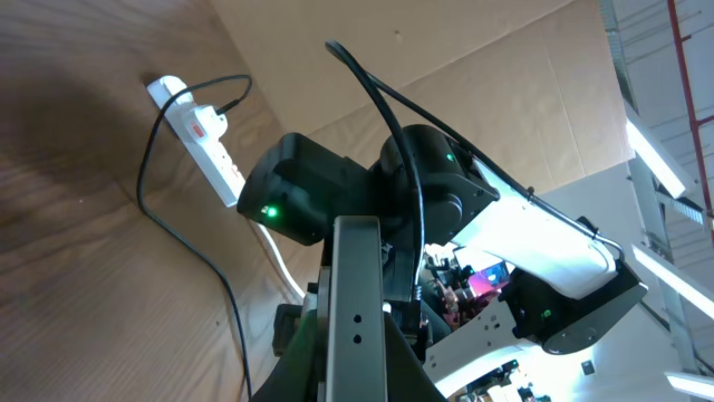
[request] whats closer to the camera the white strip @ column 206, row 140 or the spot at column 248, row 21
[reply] That would be the white strip @ column 206, row 140.
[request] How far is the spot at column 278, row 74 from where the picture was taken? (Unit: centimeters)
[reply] 90.4 centimetres or so.
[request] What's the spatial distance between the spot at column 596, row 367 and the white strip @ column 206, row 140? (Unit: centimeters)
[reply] Estimated: 493.5 centimetres.
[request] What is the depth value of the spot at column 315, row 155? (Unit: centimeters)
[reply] The camera is 25.6 centimetres from the spot at column 315, row 155.
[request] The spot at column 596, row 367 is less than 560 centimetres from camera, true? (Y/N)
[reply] Y.
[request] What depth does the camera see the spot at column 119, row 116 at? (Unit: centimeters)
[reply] It's about 43.3 centimetres away.
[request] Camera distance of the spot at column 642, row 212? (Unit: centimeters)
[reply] 350.9 centimetres.
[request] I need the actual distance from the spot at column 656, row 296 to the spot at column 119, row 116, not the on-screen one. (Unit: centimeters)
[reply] Close to 478.9 centimetres.
